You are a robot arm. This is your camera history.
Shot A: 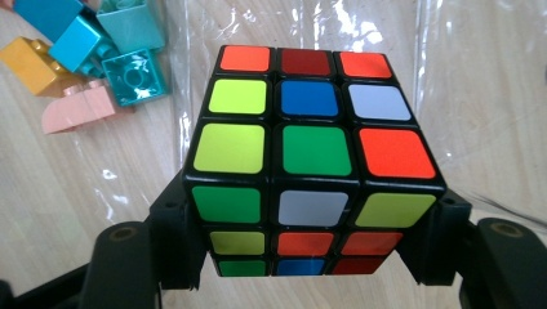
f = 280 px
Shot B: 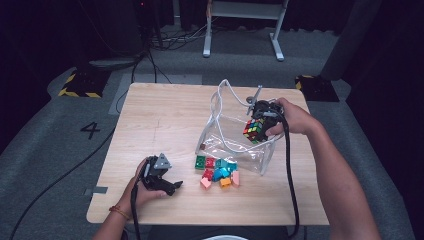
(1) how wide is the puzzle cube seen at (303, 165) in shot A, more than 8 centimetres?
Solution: no
